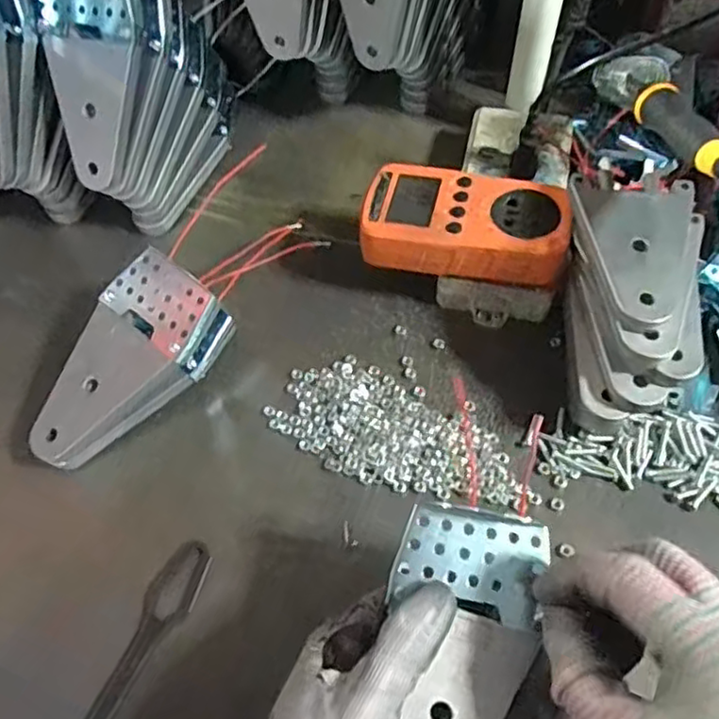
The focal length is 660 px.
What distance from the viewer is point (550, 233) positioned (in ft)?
1.299

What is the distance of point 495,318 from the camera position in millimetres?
444

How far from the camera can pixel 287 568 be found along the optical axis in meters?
0.371

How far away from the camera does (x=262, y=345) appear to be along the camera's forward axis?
17.53 inches

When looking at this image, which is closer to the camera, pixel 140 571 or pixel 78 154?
pixel 140 571

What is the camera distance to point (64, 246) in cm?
50.4

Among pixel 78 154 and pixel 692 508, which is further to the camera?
pixel 78 154

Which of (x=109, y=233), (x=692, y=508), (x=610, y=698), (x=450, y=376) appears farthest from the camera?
(x=109, y=233)

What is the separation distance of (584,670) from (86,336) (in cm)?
32.0

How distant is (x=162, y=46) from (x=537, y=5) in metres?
0.247

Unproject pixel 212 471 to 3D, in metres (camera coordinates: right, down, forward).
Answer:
(-0.089, 0.068, 0.402)

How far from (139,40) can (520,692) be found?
41.2 centimetres

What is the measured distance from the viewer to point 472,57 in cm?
61.3

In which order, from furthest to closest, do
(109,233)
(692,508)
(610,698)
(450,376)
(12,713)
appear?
1. (109,233)
2. (450,376)
3. (692,508)
4. (12,713)
5. (610,698)

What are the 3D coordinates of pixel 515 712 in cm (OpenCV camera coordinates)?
(6.5, 14.7, 27.5)

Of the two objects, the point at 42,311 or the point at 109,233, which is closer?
the point at 42,311

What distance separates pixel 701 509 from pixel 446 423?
0.492 ft

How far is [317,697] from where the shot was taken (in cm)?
25.4

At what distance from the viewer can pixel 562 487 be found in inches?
15.07

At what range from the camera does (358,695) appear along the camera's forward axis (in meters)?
0.247

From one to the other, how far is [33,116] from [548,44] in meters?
0.355

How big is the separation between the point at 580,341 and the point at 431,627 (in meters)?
0.200

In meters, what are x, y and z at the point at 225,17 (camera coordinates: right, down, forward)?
(-0.101, -0.258, 0.500)
